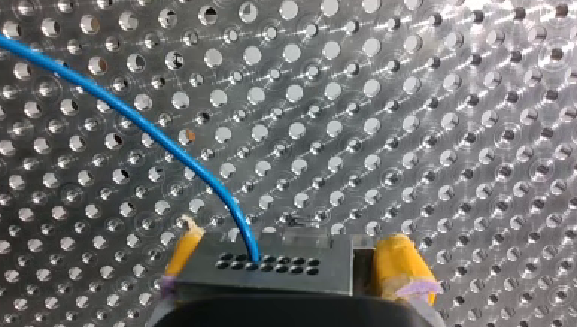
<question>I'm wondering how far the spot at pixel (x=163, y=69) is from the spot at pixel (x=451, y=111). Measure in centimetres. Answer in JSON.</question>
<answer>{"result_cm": 15.1}</answer>
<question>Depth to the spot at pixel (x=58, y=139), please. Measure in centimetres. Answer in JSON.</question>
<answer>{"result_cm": 24.7}</answer>
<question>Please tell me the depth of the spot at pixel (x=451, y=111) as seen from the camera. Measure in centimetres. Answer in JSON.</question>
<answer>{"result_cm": 23.6}</answer>
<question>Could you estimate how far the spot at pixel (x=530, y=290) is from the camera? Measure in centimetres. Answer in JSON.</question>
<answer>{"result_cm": 26.5}</answer>
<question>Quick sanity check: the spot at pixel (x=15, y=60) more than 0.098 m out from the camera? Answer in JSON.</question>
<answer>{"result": true}</answer>
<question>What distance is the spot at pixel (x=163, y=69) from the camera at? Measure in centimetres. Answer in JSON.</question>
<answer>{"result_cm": 23.4}</answer>
